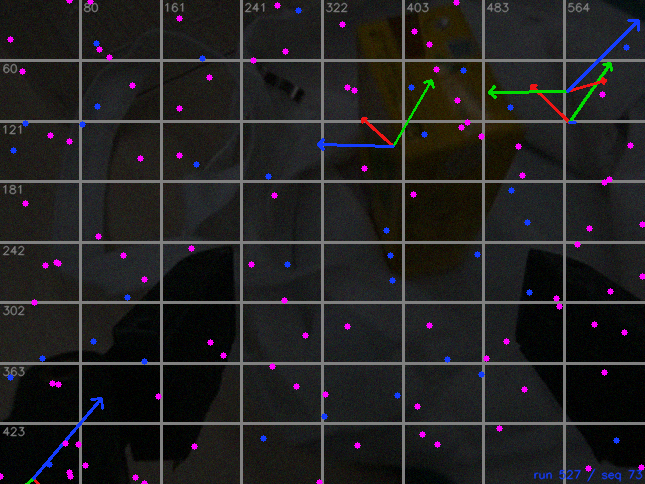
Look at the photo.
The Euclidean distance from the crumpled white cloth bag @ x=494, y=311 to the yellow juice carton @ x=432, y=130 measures 120 mm.
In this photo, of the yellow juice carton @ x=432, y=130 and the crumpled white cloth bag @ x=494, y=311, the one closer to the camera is the yellow juice carton.
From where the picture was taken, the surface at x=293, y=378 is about 174 mm away.
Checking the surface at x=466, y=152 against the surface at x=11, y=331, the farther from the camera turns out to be the surface at x=11, y=331.
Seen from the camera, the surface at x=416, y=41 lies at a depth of 154 mm.
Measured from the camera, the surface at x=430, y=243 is 192 mm away.
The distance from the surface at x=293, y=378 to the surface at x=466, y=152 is 107 mm.
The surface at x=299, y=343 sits 193 mm from the camera.
